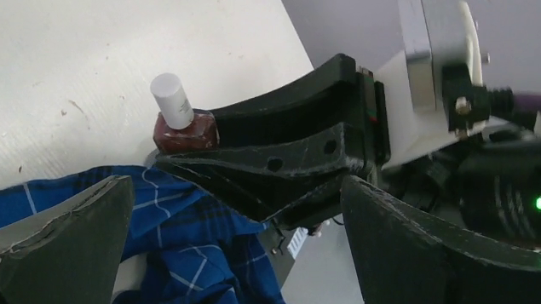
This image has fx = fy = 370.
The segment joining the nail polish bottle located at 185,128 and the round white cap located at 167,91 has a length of 3.1 centimeters.
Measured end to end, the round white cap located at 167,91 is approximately 3.2 centimeters.
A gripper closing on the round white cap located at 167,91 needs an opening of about 1.4 centimeters.
